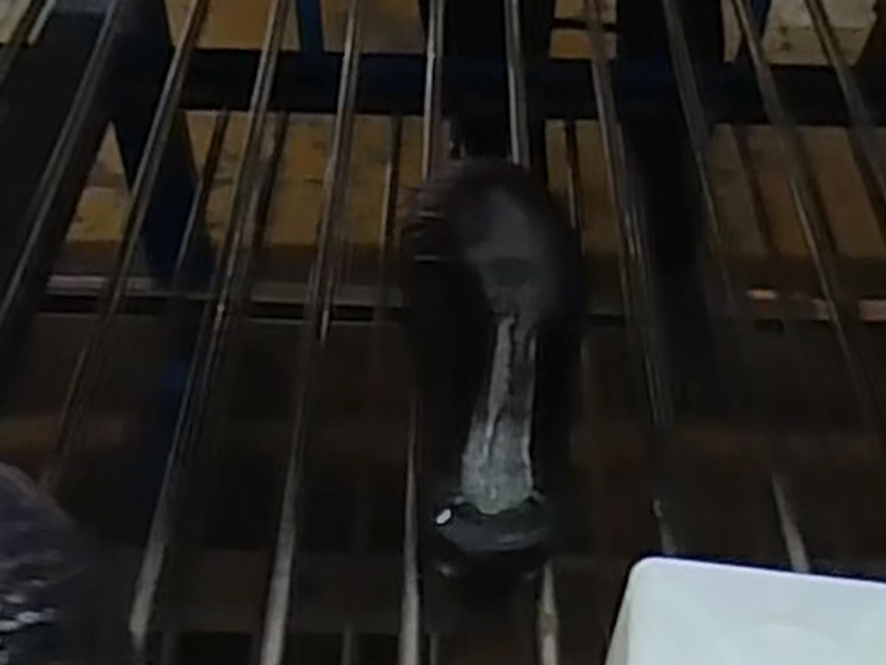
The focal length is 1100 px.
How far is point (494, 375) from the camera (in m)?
0.55
